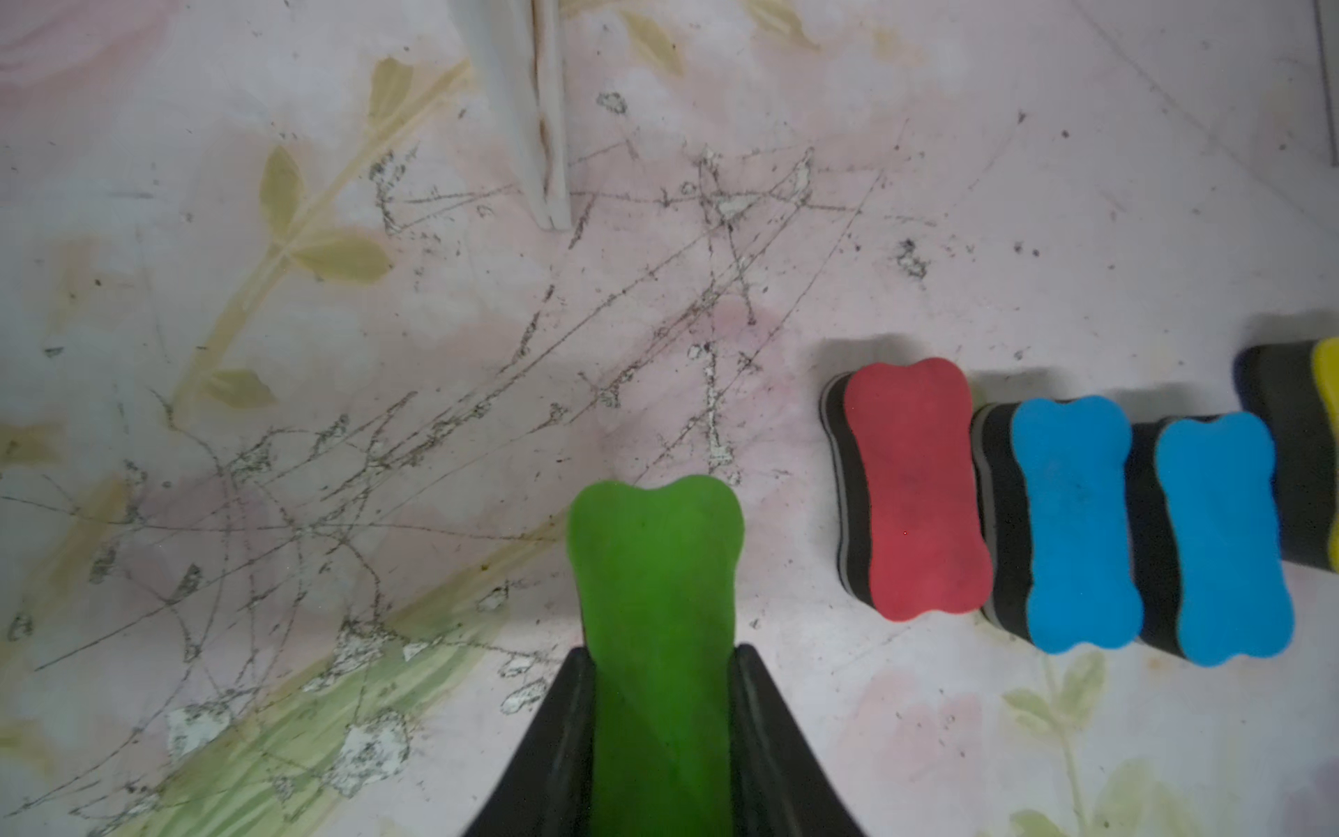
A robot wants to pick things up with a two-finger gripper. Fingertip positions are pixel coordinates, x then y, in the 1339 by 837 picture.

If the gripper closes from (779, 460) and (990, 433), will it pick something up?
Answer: No

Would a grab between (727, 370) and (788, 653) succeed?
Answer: No

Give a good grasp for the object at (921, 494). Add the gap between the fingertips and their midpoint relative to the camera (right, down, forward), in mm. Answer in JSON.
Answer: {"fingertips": [[865, 340], [915, 626]], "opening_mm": 88, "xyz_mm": [74, 23, 152]}

